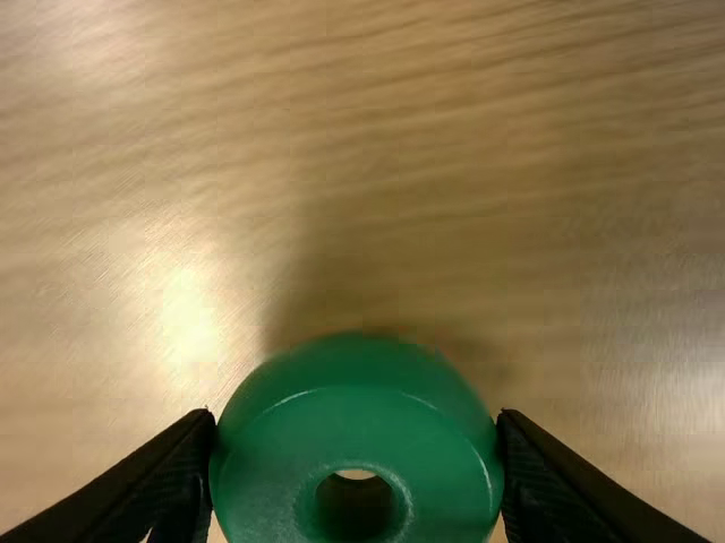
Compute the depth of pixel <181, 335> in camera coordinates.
The range from the camera to pixel <181, 335> is 112 mm.
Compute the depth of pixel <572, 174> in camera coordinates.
The range from the camera to pixel <572, 174> is 99 mm.
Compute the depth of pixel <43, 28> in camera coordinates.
The range from the camera to pixel <43, 28> is 92 mm.
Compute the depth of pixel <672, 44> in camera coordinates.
The range from the camera to pixel <672, 44> is 91 mm.
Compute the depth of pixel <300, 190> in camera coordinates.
The range from the camera to pixel <300, 190> is 101 mm.
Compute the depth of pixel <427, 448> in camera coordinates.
The range from the camera to pixel <427, 448> is 76 mm.
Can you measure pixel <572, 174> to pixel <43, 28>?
Going straight from pixel <572, 174> to pixel <43, 28> covers 119 mm.
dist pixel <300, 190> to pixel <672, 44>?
The actual distance between pixel <300, 190> and pixel <672, 44> is close to 84 mm.
